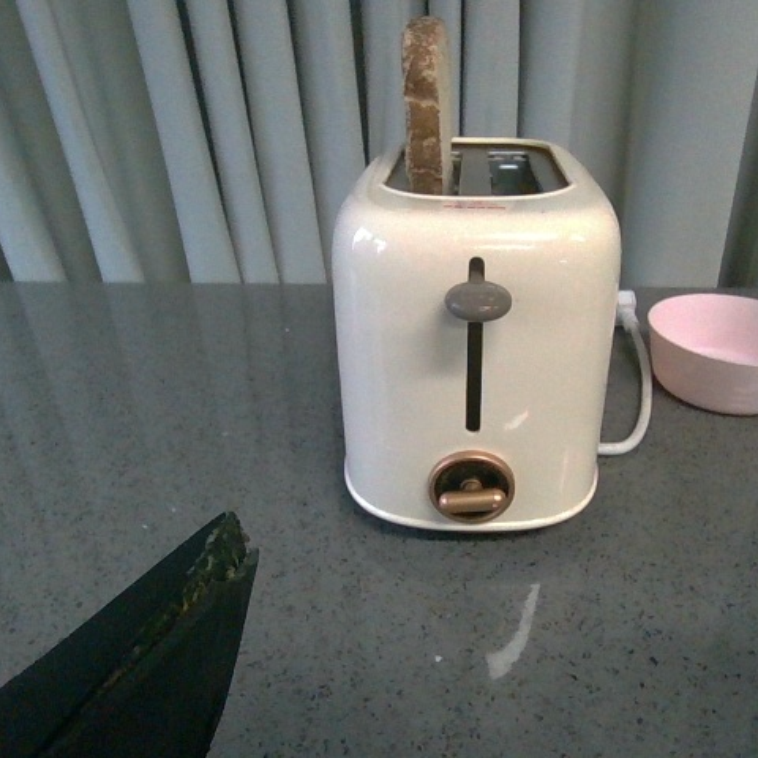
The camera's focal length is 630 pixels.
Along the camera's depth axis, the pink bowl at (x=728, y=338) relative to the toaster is farther.
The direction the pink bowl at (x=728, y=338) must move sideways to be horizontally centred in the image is left.
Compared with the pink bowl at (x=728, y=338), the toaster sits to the left in the photo.
